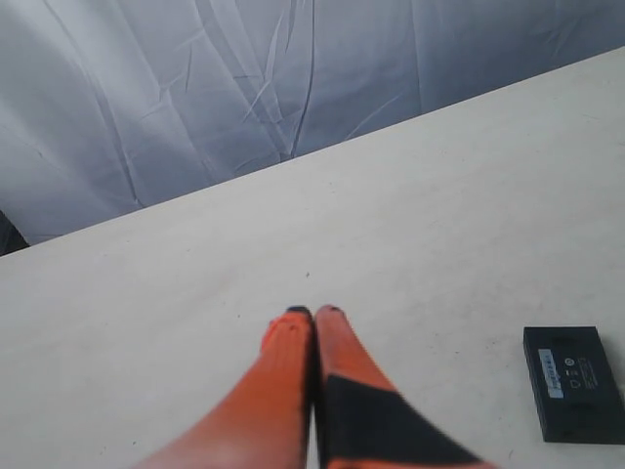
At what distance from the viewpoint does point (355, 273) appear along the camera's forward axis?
515mm

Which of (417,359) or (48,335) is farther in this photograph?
(48,335)

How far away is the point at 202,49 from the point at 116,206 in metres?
0.300

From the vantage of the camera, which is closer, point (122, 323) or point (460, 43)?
point (122, 323)

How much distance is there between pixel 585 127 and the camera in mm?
630

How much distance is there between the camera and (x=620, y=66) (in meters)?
0.727

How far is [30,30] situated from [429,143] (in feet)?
1.830

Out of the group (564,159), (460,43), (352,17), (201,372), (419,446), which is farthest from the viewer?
(460,43)

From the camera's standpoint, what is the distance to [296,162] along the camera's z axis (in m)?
0.708

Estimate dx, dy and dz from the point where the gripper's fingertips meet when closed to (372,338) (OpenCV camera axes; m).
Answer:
(0.056, 0.085, 0.329)

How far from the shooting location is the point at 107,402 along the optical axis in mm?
456

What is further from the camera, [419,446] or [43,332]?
[43,332]

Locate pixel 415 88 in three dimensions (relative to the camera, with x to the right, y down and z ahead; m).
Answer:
(0.186, -0.221, 0.856)

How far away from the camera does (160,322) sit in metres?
0.519

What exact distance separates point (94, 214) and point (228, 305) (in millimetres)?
410

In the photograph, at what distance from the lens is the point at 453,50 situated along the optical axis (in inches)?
32.56

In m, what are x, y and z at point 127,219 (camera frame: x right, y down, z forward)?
(-0.260, 0.009, 0.686)

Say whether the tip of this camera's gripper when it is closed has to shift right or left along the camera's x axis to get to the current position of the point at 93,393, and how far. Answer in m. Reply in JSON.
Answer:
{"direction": "left", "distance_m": 0.211}

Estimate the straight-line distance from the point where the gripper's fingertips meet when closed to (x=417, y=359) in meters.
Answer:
0.331

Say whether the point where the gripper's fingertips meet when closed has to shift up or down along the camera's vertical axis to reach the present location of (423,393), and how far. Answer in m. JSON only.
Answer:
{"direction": "down", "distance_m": 0.117}

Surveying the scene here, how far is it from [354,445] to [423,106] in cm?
87.1

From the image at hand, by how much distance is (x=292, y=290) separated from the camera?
51.4 cm

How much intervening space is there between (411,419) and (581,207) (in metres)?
0.529

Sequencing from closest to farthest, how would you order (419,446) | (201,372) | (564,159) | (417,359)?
(419,446) < (417,359) < (201,372) < (564,159)

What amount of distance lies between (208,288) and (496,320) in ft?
0.992

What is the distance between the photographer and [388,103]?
0.862 m

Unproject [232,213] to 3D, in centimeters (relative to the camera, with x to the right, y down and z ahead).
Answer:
(-10.4, 0.1, 64.4)
